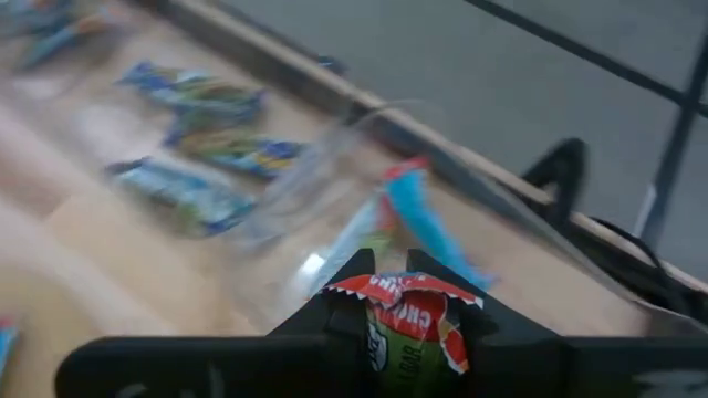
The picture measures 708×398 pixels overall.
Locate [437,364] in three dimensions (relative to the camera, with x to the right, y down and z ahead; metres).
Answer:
(0.015, 0.030, 0.067)

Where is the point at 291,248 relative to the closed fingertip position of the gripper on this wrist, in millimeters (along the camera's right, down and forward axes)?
(-65, 21, 196)

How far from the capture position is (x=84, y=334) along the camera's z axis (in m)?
0.267

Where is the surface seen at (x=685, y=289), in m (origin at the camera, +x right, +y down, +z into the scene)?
(0.276, 0.074, 0.298)

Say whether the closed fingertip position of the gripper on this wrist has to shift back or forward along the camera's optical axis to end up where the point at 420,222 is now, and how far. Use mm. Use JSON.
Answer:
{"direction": "forward", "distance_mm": 170}

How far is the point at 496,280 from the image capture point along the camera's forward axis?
0.307 meters

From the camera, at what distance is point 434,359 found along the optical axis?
0.218 ft

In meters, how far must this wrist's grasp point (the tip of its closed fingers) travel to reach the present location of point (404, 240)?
0.196

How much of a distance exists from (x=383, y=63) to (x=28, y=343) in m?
1.412

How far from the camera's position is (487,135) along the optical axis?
4.476 feet

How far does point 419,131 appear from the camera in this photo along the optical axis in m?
0.340

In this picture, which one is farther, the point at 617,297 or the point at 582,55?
the point at 582,55

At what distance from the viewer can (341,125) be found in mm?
353

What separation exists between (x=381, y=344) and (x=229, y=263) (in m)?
0.254

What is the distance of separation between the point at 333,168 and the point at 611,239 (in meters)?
0.250

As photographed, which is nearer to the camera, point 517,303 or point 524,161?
point 517,303

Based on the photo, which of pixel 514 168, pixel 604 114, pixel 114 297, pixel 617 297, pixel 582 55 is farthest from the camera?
pixel 582 55

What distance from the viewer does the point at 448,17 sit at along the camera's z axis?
157.7 centimetres

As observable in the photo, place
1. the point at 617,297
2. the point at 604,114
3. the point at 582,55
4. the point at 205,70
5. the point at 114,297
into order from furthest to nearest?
the point at 582,55 → the point at 604,114 → the point at 205,70 → the point at 617,297 → the point at 114,297

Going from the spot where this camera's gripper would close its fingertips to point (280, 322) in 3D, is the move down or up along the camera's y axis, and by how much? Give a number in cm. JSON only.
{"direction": "down", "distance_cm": 7.7}

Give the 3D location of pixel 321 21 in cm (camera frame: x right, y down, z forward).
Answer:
(-14.6, -76.4, 152.4)

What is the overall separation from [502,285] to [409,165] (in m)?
0.130

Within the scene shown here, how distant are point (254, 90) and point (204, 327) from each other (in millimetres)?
226

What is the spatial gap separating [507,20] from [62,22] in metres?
1.711

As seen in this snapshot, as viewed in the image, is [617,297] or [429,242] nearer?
[429,242]

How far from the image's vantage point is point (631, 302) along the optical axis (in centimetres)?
30.7

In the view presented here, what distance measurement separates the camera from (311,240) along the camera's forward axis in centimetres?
30.9
